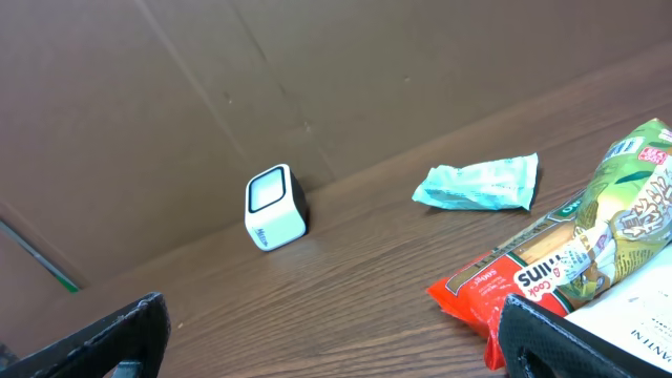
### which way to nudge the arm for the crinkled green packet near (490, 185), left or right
Right.

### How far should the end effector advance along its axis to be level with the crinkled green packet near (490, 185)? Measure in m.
~0.276 m.

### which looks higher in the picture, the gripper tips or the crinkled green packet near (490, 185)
The crinkled green packet near (490, 185).

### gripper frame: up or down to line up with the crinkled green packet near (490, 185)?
Down.

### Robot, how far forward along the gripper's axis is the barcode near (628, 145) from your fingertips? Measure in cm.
~15.4 cm.

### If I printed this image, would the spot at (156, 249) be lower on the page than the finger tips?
No.

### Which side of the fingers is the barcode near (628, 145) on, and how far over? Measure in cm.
Right by 20.3 cm.

